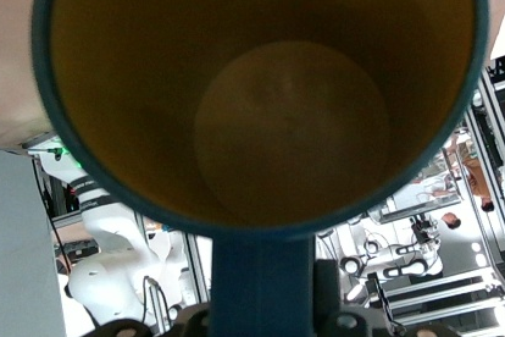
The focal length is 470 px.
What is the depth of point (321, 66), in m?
0.159
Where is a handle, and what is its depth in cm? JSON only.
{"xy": [261, 324], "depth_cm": 9.8}
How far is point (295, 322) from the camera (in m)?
0.098
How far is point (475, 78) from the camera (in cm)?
9.3
